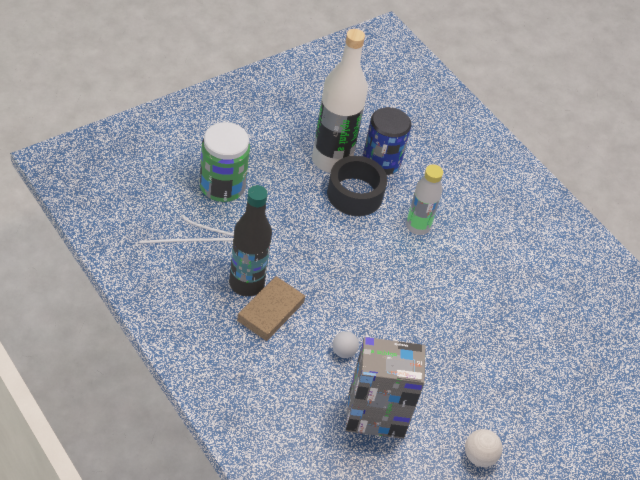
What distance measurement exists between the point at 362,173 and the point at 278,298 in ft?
1.077

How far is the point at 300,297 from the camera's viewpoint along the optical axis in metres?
1.879

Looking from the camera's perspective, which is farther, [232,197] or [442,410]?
[232,197]

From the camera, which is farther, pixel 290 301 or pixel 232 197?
pixel 232 197

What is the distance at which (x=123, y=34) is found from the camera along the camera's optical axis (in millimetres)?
3557

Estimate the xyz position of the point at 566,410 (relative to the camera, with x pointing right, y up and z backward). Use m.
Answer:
(0.396, -0.274, -1.831)

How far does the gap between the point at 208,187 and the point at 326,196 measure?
8.49 inches

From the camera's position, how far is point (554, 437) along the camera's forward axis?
179.8 centimetres

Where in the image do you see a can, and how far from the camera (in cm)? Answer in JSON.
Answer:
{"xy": [387, 138], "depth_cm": 201.8}

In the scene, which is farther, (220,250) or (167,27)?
(167,27)

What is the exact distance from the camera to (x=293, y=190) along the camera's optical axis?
6.726ft

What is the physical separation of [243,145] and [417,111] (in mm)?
435

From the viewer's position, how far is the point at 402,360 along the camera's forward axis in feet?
5.418

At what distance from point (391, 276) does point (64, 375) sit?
45.17 inches

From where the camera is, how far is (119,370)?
2813mm

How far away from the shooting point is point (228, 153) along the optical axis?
191.7 centimetres

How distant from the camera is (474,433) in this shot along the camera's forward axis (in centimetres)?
173.1

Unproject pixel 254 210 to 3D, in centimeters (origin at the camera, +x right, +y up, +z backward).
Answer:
(-10.0, 4.5, -174.3)
